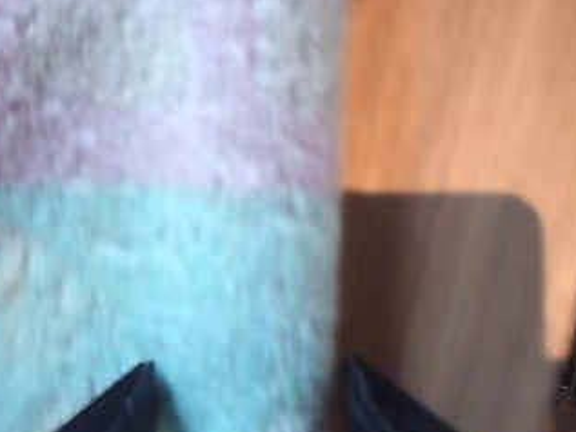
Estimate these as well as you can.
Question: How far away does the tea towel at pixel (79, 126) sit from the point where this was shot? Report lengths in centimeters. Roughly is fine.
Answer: around 13 cm

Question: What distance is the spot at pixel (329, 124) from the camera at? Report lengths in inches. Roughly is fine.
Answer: around 5 in

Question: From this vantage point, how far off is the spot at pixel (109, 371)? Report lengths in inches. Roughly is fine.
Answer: around 5 in

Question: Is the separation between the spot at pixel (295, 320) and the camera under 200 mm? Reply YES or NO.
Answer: YES

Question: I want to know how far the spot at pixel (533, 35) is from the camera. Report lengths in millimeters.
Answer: around 137 mm

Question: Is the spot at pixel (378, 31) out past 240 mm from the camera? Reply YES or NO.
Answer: NO

